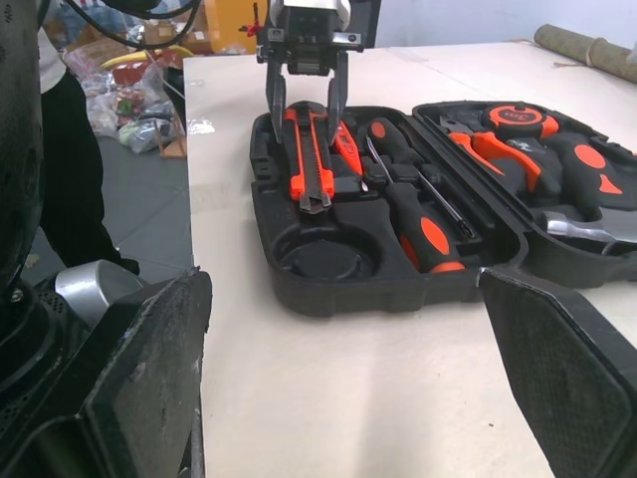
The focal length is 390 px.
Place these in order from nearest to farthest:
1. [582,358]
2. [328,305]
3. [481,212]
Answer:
[582,358]
[328,305]
[481,212]

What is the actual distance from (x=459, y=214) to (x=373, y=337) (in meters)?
0.110

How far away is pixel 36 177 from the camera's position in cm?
22.6

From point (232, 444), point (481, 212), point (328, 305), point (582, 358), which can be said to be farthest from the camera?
point (481, 212)

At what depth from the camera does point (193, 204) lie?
29.1cm

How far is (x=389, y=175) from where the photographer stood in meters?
0.287

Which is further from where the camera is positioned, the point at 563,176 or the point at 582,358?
the point at 563,176

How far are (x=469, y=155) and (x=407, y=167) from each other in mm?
46

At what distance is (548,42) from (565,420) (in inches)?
34.59

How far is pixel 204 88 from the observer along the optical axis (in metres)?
0.534

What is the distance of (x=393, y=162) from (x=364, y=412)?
7.97 inches

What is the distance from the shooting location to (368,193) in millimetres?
277

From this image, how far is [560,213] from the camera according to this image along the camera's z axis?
23.3cm

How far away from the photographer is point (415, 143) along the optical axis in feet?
1.066

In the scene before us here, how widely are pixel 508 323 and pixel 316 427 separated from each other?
96 millimetres

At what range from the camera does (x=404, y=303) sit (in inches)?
7.52

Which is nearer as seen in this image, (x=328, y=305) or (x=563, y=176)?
(x=328, y=305)

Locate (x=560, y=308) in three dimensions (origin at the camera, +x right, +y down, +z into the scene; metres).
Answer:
(0.043, 0.012, 0.069)

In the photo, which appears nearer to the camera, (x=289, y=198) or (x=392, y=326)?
(x=392, y=326)

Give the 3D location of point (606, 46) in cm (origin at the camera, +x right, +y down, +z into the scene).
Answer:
(46.3, -31.1, 61.6)

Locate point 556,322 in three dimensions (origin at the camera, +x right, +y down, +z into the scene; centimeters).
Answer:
(4.2, 1.4, 6.8)

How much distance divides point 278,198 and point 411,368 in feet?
0.442

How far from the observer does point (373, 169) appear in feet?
0.935
